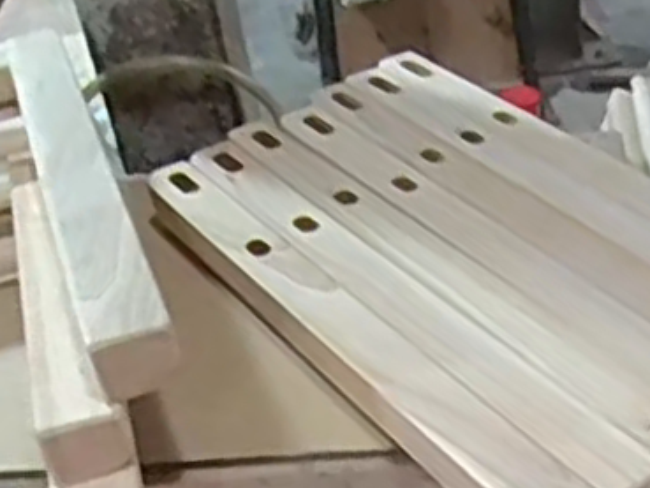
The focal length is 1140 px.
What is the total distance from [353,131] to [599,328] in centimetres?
26.9

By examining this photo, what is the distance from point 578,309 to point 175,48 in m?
0.381

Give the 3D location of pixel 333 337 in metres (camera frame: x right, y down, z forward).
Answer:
(0.005, 0.048, 0.586)

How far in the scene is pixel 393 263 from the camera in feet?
2.072

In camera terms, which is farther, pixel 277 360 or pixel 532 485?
pixel 277 360

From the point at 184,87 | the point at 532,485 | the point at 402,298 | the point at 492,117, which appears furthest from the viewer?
the point at 184,87

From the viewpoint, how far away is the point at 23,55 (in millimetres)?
809

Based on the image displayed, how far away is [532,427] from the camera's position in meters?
0.502

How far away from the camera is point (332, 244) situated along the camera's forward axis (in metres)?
0.660

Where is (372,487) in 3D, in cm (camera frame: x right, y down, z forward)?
(2.4, 12.2, 56.8)

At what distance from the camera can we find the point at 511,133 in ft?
2.430

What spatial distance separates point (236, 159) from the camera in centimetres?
76.5

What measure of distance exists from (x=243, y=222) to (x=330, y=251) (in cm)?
7.0

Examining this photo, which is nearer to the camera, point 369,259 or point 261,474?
point 261,474

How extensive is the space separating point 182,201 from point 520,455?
12.84 inches

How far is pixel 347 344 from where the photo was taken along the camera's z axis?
0.578 meters

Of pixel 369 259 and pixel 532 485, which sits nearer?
pixel 532 485

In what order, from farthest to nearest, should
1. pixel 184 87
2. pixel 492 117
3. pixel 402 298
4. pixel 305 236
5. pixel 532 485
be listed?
1. pixel 184 87
2. pixel 492 117
3. pixel 305 236
4. pixel 402 298
5. pixel 532 485

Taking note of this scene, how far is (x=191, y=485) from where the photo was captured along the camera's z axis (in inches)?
22.86

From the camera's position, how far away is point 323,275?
0.637 m

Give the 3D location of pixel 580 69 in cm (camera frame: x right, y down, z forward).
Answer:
(59.2, -40.5, 261.7)

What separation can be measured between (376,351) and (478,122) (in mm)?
243

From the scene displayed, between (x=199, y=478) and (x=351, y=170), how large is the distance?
235 mm
